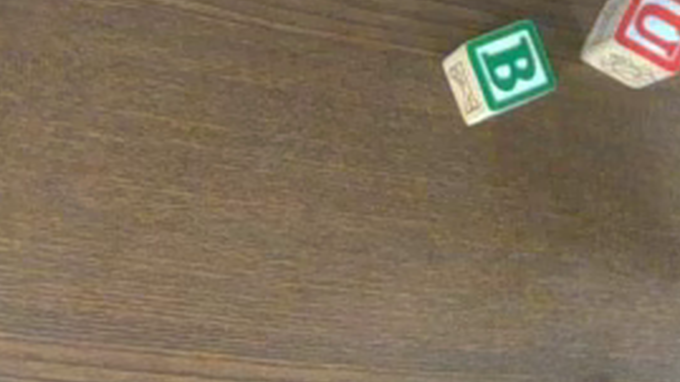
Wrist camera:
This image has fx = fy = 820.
How far does the block near 499,69 lie from the point of view of this shot? Roughly is fine.
32cm
How wide does the block near 499,69 measure? Roughly is fine.
4cm
